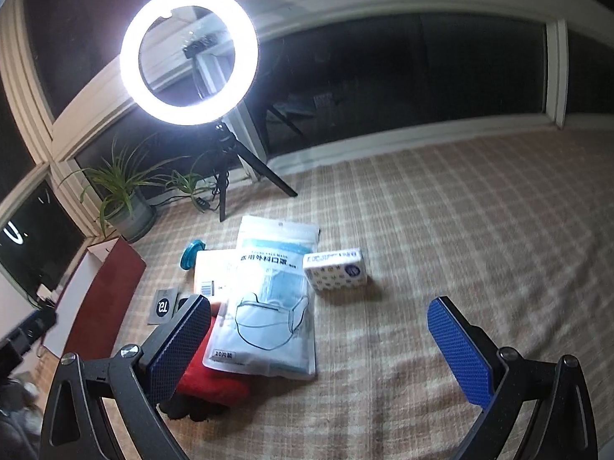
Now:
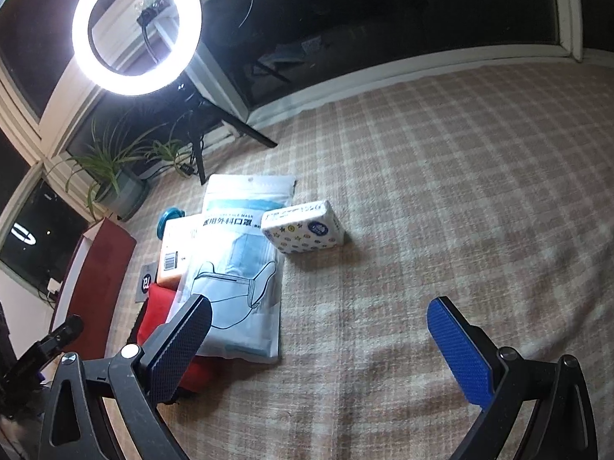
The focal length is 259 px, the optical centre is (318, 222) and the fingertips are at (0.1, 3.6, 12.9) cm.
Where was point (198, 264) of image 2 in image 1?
[240, 293]
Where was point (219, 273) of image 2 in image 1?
[262, 302]
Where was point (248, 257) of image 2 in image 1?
[286, 290]
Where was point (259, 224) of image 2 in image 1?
[296, 264]
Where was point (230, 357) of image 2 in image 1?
[271, 374]
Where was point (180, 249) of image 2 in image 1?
[215, 279]
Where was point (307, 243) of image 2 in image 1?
[340, 282]
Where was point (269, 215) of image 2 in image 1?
[310, 257]
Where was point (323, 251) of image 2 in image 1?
[349, 289]
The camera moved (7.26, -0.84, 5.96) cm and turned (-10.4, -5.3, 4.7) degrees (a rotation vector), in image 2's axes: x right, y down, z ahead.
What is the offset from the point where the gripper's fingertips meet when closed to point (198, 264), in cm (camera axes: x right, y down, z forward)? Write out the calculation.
In image 1: (240, 293)
Lens distortion: too large to triangulate
Estimated depth ≈ 27.3 cm
Right of the camera ≈ -13.9 cm
Down from the camera ≈ 4.9 cm
From the fingertips = (right, down, depth) - fingertips = (-13.9, 4.9, 27.3) - (0.1, 3.6, 12.9) = (-14.0, 1.3, 14.4) cm
Between the fingers? no
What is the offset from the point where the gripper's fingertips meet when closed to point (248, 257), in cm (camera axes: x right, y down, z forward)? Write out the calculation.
In image 1: (286, 290)
Lens distortion: small
Corrected for the turn = (286, 290) rotated by (10.4, 5.3, -4.7) degrees = (314, 243)
Parallax in x = 314 - 248 = 66 px
Pixels from centre = 314 - 318 = -4 px
Depth = (focal length * move right - pixels from centre * move ahead) / parallax = (259 * 7.26 - (-4) * 5.96) / 66 = (1880.34 - (-23.84)) / 66 = 1904.18 / 66 = 28.9 cm
Right of the camera ≈ -8.0 cm
Down from the camera ≈ 4.0 cm
From the fingertips = (right, down, depth) - fingertips = (-8.0, 4.0, 28.9) - (0.1, 3.6, 12.9) = (-8.1, 0.4, 16.0) cm
Between the fingers? no
